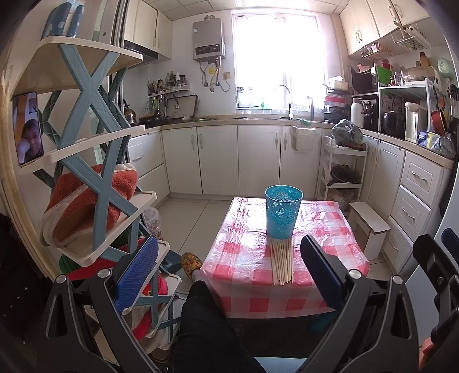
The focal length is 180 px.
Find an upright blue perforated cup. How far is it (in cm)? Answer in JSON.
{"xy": [283, 211], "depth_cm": 53.5}
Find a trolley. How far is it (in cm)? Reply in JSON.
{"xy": [345, 150], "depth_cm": 109.1}
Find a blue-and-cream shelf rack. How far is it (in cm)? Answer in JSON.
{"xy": [95, 143], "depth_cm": 20.5}
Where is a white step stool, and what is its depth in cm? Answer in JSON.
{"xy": [370, 226], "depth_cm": 80.0}
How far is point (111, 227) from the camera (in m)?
0.27
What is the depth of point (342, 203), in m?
1.20
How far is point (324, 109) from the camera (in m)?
1.68
